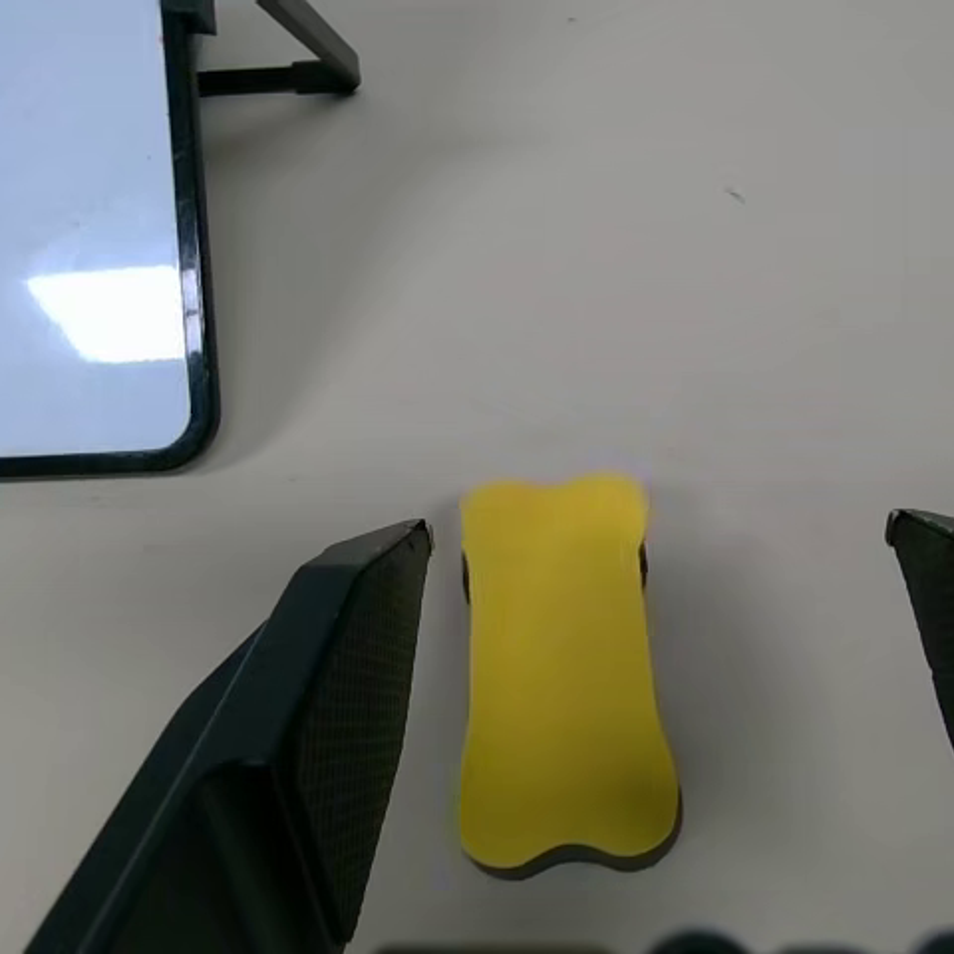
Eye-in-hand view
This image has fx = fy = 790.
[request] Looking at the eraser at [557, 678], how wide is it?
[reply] 27 millimeters
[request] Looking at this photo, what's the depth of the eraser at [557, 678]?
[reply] 116 millimeters
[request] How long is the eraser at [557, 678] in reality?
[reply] 55 millimeters
